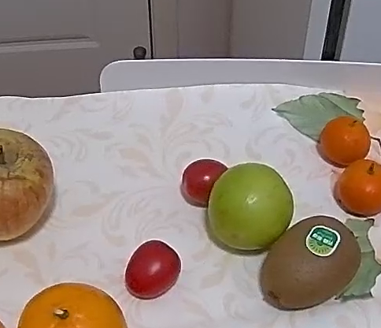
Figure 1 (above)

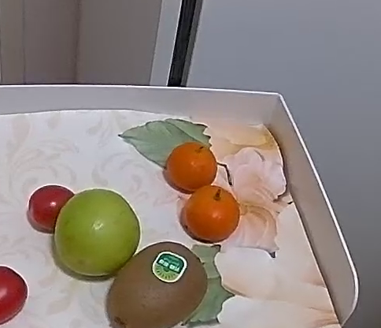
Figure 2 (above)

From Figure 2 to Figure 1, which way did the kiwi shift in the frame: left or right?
right
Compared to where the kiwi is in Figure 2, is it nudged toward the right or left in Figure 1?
right
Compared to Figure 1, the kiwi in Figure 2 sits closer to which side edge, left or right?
left
